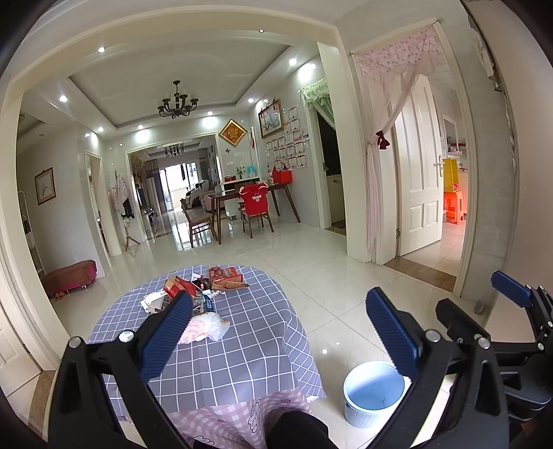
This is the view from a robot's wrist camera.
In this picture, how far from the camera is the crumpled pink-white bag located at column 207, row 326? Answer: 0.38 meters.
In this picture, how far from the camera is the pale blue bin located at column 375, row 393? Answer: 0.65 meters.
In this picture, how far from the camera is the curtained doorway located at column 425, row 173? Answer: 1.76 meters.
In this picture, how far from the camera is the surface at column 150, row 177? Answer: 4.52 meters.
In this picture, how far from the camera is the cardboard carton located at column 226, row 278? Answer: 0.56 meters.
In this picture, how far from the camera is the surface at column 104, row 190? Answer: 2.97 meters.
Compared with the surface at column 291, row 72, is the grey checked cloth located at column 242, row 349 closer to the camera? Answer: Yes.
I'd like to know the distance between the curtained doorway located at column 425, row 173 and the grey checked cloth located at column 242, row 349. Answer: 2.29 meters.
